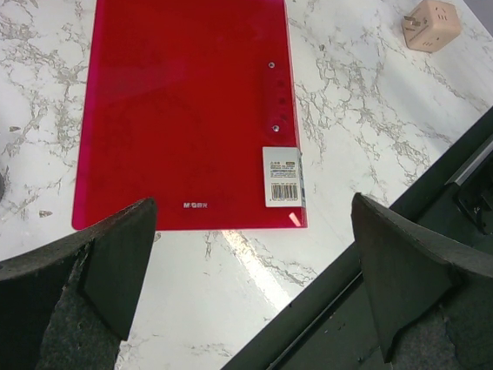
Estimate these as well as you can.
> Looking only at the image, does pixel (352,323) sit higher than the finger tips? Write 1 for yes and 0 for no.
0.
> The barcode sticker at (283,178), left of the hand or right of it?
Relative to my fingers, the barcode sticker at (283,178) is on my right.
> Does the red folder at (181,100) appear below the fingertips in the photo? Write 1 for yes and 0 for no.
0.
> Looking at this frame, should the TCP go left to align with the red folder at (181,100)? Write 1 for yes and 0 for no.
1
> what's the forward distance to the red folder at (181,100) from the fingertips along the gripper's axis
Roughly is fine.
Counting only the direction the gripper points, the red folder at (181,100) is ahead of the jaw tips by 222 mm.
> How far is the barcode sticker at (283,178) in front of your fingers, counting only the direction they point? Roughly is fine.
The remaining forward travel before the fingers are even with the barcode sticker at (283,178) is 154 mm.
